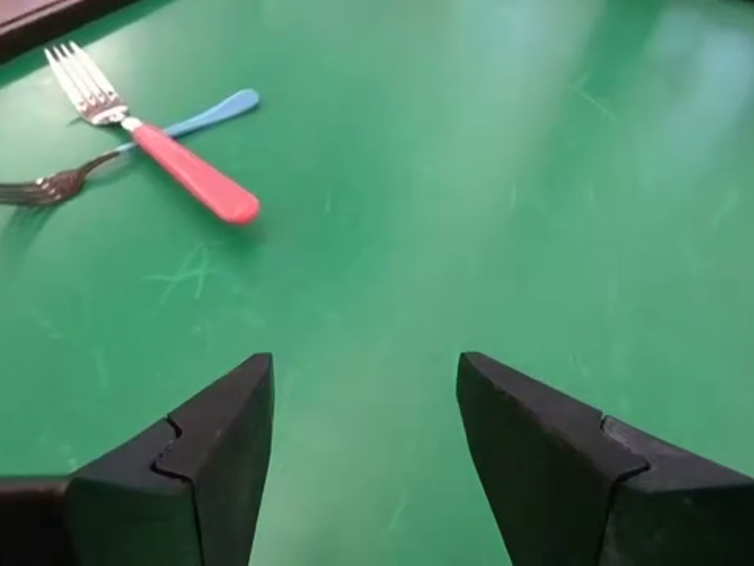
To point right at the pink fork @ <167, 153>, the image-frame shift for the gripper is up.
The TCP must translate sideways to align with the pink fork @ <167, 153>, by 9cm left.
